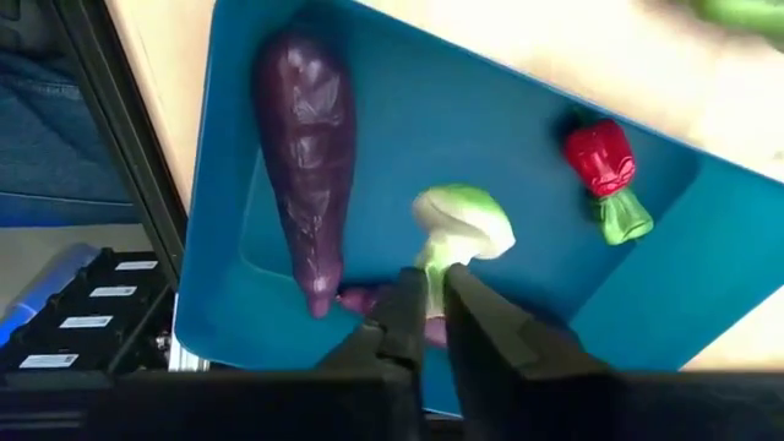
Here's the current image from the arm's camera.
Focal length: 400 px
Let me know the depth of the teal tray at (527, 184). Use a full sentence.
The z-distance from the camera to the teal tray at (527, 184) is 9.1 inches.
Not the length, the width: how wide is the long purple eggplant at (306, 146)? Use a full sentence.
The real-world width of the long purple eggplant at (306, 146) is close to 1.6 inches.
For this image, determine the depth of the green stalk at (625, 216). Use a full sentence.
The distance from the camera to the green stalk at (625, 216) is 8.4 inches.
Can you tell how far the long purple eggplant at (306, 146) is from the camera? Use a full sentence.
The camera is separated from the long purple eggplant at (306, 146) by 6.6 inches.
